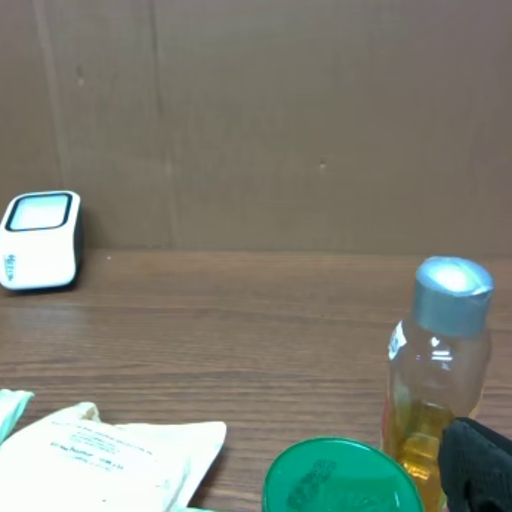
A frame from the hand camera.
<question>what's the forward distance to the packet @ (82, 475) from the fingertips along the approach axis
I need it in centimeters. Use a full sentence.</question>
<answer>Moving straight along its axis, the tool tip reaches the level of the packet @ (82, 475) after 12 centimeters.</answer>
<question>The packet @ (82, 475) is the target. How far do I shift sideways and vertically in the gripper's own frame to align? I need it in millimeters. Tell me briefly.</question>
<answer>Go 73 millimeters left and 150 millimeters down.</answer>
